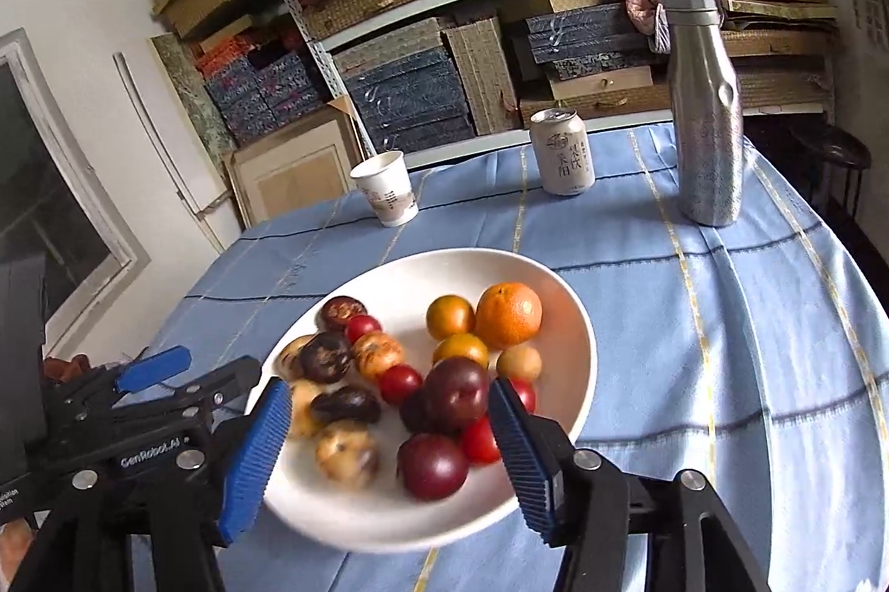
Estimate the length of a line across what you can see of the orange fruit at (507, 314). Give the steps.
Real size ≈ 4.5 cm
Endpoints: (475, 314), (541, 316)
Apparent size = √((541 − 475)² + (316 − 314)²) = 66 px
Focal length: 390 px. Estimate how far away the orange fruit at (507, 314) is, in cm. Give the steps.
Distance from the camera = focal length × real size / apparent size = 390 × 4.5 / 66 = 26.6 cm
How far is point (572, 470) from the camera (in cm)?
7.4
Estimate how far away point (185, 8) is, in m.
1.17
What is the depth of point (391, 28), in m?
1.11
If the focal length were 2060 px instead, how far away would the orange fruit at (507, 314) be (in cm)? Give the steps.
Distance from the camera = focal length × real size / apparent size = 2060 × 4.5 / 66 = 140.5 cm
